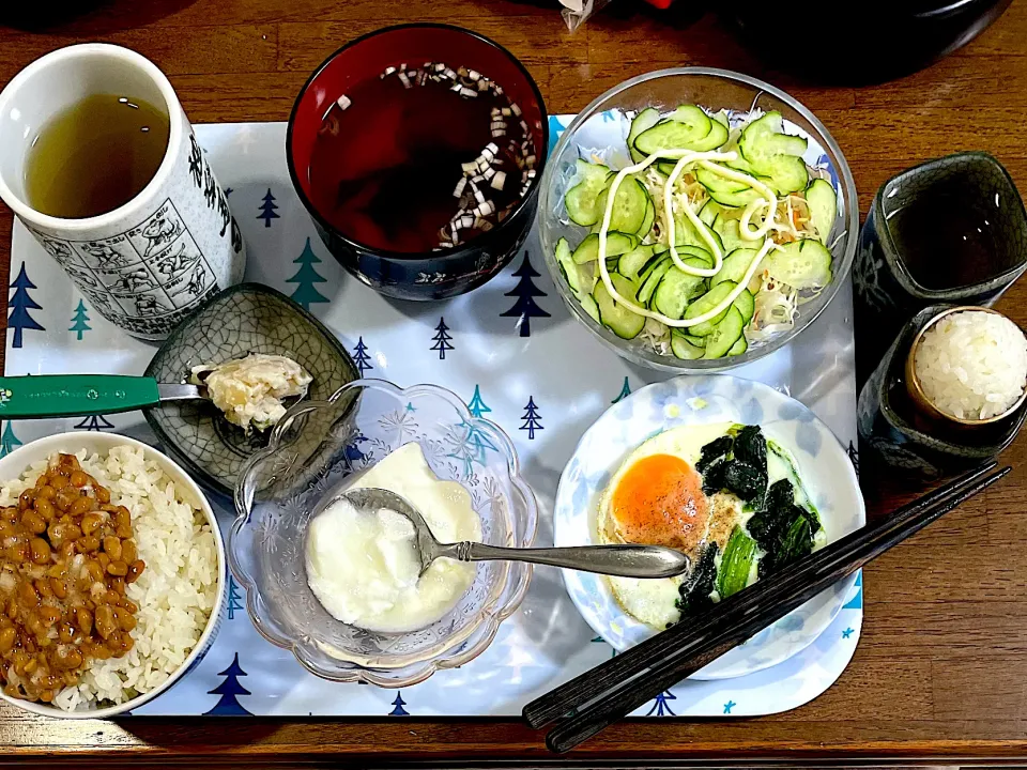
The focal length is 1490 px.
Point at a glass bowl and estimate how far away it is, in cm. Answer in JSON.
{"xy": [711, 99], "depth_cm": 67.7}
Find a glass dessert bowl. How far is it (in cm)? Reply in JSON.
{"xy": [322, 474], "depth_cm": 63.3}
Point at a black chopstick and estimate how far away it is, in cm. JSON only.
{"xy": [740, 600], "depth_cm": 61.0}
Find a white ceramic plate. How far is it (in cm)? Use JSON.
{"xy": [700, 411], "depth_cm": 65.3}
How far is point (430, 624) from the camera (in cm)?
60.9
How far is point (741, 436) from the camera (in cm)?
64.7
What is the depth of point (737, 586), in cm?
63.1
